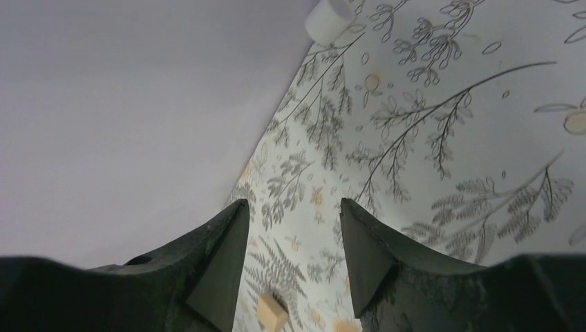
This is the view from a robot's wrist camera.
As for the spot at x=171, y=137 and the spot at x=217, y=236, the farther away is the spot at x=171, y=137.
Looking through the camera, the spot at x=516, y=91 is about 11.8 cm away.
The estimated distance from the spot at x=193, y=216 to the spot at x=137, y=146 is 16.3 cm.
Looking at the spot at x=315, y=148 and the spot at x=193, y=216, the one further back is the spot at x=193, y=216.
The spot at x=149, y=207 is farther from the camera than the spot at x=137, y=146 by 7.3 cm.
